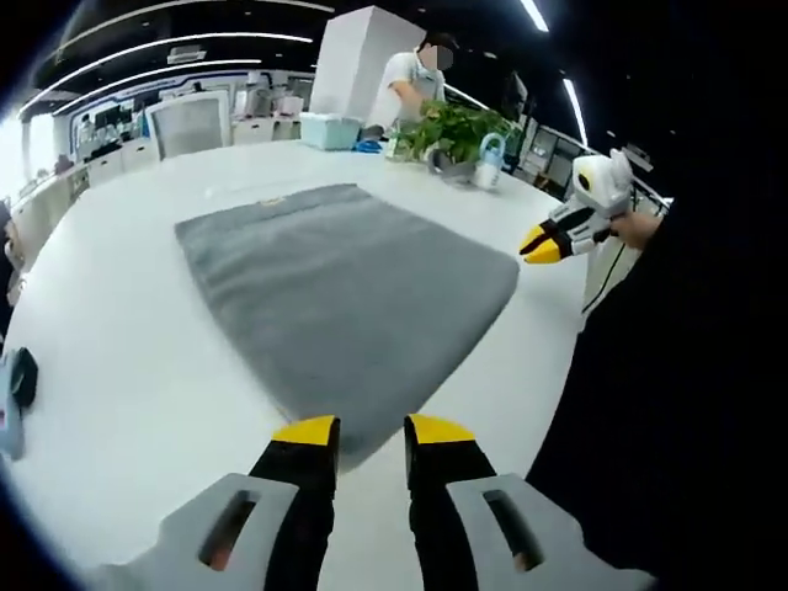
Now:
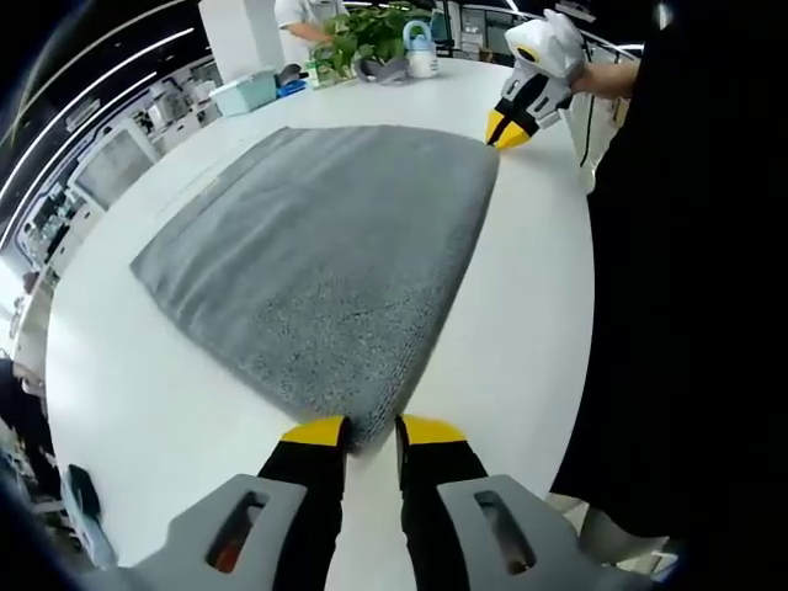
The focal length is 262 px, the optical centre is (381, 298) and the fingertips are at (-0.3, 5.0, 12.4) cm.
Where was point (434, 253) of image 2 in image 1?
[440, 344]
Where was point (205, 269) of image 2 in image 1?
[249, 270]
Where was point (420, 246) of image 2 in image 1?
[431, 336]
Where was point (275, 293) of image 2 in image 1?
[307, 322]
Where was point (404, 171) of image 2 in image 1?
[439, 271]
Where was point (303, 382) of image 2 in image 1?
[309, 398]
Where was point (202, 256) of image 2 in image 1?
[250, 259]
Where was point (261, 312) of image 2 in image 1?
[290, 331]
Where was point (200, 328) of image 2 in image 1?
[230, 316]
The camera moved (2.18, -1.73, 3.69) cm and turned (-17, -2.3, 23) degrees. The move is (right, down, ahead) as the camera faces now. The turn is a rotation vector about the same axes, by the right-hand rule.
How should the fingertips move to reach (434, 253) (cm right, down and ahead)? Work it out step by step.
In image 1: (440, 344)
Lens distortion: too large to triangulate
Depth by eye ≈ 17.5 cm
Right of the camera = (x - centre x) × depth / focal length = (434 - 381) × 17.5 / 262 = 3.5 cm
Down from the camera = (y - centre y) × depth / focal length = (253 - 298) × 17.5 / 262 = -3.0 cm
From the fingertips = (right, down, depth) - fingertips = (3.5, -3.0, 17.5) - (-0.3, 5.0, 12.4) = (3.8, -8.0, 5.1) cm
If I closed now, would that point be between the fingertips? no
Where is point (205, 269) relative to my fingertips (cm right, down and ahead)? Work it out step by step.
In image 1: (249, 270)
Lens distortion: too large to triangulate
Depth by eye ≈ 19.3 cm
Right of the camera ≈ -15.7 cm
Down from the camera ≈ -2.7 cm
From the fingertips = (right, down, depth) - fingertips = (-15.7, -2.7, 19.3) - (-0.3, 5.0, 12.4) = (-15.4, -7.7, 6.9) cm
If I closed now, would that point be between the fingertips? no
